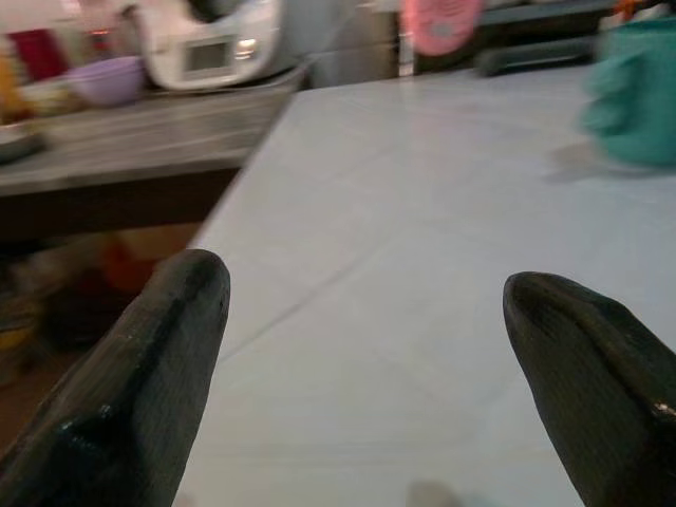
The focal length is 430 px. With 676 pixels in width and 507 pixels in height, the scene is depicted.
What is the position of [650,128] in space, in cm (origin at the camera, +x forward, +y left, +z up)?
(28.3, -21.2, 8.2)

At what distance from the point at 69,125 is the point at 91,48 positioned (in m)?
0.248

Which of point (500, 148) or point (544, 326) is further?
point (500, 148)

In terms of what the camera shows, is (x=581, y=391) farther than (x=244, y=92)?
No

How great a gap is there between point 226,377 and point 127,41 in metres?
1.038

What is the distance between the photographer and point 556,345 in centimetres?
7.8

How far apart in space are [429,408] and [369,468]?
0.033m

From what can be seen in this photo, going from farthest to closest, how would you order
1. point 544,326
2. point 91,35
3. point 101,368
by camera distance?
point 91,35 > point 544,326 > point 101,368

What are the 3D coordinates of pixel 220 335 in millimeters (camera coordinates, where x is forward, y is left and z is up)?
(95, 26, -19)

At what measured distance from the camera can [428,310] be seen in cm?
21.0

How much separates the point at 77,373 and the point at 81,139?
736mm

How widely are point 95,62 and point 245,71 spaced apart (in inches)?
14.85

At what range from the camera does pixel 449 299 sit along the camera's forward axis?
215mm

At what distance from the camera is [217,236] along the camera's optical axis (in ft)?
1.022

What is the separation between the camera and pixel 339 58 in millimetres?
1057

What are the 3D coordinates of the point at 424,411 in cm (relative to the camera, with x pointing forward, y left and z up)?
(16.0, -3.3, -6.1)

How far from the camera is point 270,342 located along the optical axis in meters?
0.205

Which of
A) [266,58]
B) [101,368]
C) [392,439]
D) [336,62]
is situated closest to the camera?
[101,368]

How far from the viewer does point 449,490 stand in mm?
134

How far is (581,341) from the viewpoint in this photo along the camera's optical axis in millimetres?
70

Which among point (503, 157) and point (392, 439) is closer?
point (392, 439)

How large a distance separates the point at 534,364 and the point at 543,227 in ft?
0.653

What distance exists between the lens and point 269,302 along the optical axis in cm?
23.2
